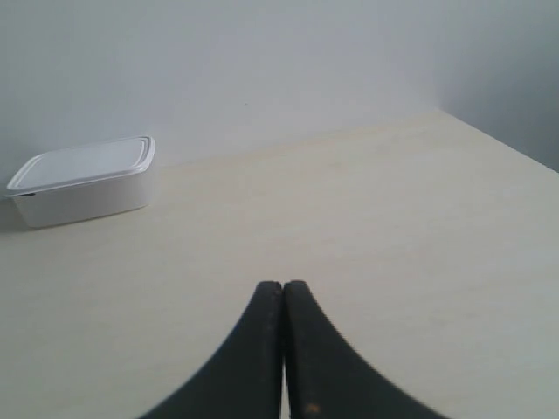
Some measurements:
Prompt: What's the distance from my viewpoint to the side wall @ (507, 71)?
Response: 0.723 m

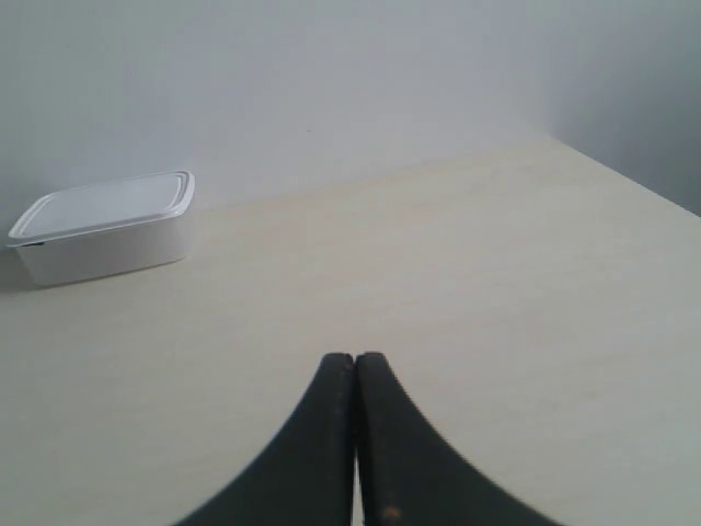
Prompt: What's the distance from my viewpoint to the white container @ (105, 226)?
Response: 0.558 m

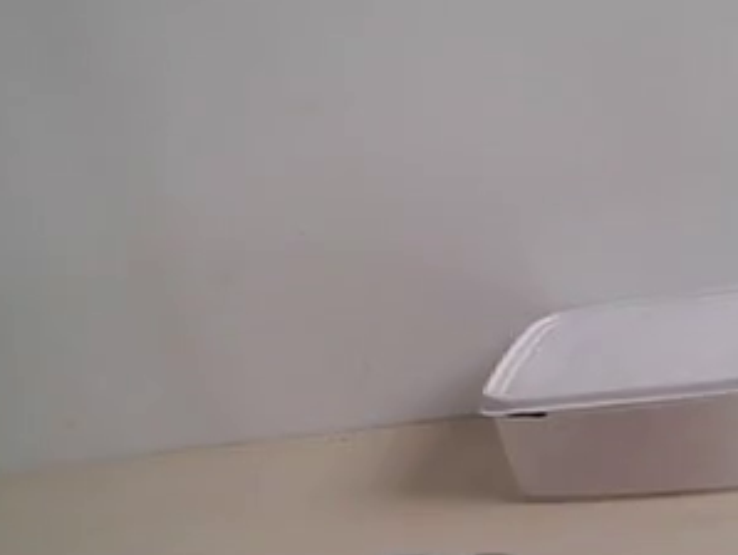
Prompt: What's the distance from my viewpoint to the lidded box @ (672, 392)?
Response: 0.596 m

